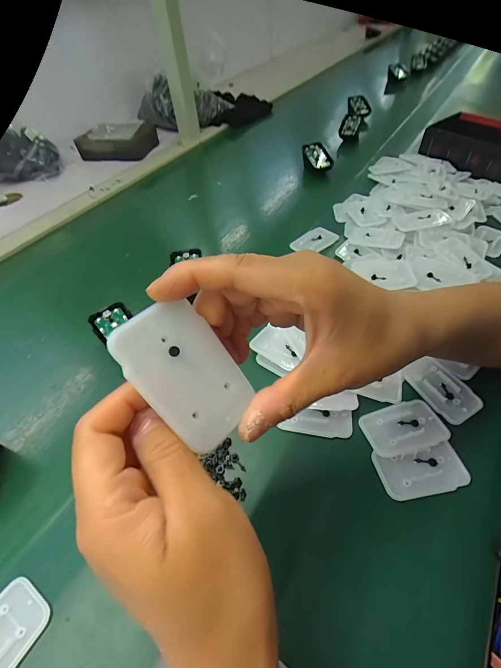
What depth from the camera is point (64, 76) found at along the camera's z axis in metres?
0.883

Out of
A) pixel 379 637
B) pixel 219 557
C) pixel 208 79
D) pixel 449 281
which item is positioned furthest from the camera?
pixel 208 79

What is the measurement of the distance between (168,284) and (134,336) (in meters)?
0.027

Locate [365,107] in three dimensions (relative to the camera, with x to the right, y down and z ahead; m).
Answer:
(0.268, -0.530, 0.770)

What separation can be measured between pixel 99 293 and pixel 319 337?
87.5 centimetres

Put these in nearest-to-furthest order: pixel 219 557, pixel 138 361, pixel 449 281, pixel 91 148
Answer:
1. pixel 219 557
2. pixel 138 361
3. pixel 449 281
4. pixel 91 148

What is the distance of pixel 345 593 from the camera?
10.02 inches

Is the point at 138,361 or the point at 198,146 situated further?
the point at 198,146

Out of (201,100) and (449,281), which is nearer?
(449,281)

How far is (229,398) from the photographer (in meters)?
0.157

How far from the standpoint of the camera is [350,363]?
155mm

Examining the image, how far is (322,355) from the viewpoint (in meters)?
0.153

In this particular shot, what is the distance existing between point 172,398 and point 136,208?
2.575ft

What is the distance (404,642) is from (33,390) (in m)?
0.924

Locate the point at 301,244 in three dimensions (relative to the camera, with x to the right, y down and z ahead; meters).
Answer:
(0.075, -0.130, 0.481)

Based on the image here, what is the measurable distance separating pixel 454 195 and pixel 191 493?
0.559m

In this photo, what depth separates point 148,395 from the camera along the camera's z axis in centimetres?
14.1

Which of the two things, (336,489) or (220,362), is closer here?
(220,362)

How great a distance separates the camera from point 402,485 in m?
0.261

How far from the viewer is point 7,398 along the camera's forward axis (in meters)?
0.828

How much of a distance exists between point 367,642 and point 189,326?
0.861 feet

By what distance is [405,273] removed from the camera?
38.7 cm

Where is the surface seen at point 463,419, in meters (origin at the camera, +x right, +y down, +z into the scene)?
(0.192, 0.077, 0.296)
